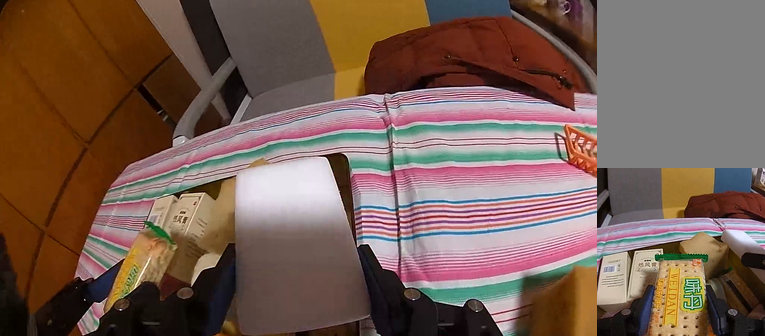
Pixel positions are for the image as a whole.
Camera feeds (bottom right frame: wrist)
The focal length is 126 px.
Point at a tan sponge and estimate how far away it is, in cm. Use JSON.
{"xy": [706, 250], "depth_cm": 17.9}
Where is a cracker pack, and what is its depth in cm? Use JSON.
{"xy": [681, 301], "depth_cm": 10.1}
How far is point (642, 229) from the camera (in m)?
0.338
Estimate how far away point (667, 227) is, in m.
0.349
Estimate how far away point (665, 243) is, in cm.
22.4
